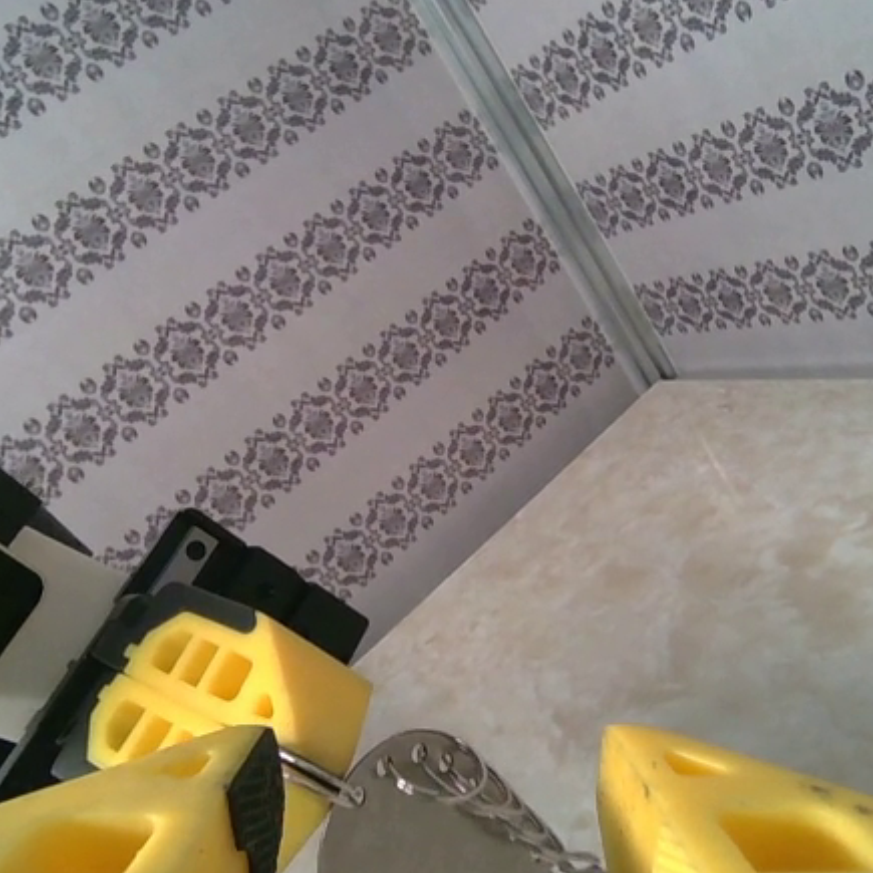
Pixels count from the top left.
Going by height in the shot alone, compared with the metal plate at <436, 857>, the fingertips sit higher.
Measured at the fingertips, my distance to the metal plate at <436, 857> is 8.6 centimeters.
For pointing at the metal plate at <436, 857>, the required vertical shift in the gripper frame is down.
